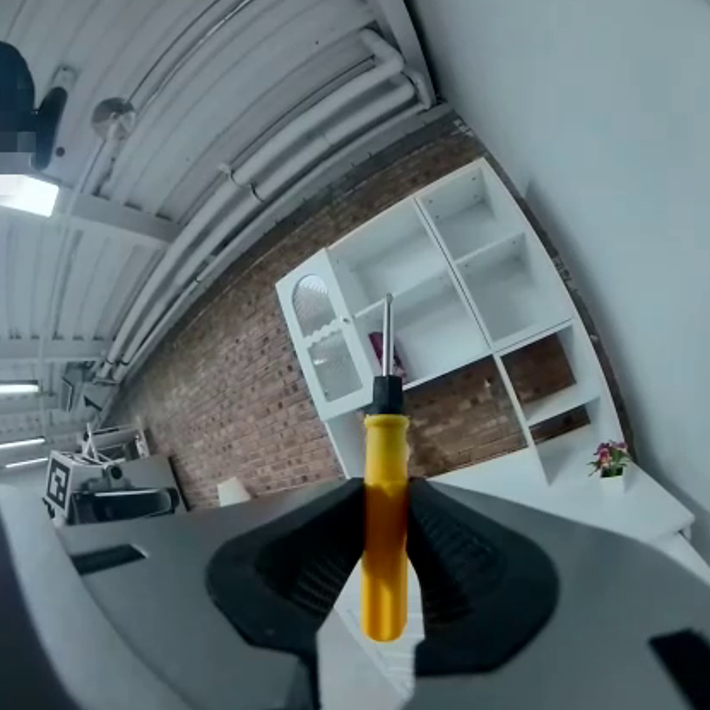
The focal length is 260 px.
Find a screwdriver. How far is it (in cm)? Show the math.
Pixel: (387, 425)
Opposite edges: (366, 467), (407, 468)
Size in pixels = √((407 − 366)² + (468 − 467)²) = 41 px
True size ≈ 1.8 cm
Distance = focal length × true size / size in pixels = 260 × 1.8 / 41 = 11.4 cm
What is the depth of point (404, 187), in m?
1.246
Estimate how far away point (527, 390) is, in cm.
106.9
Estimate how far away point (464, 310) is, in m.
1.074
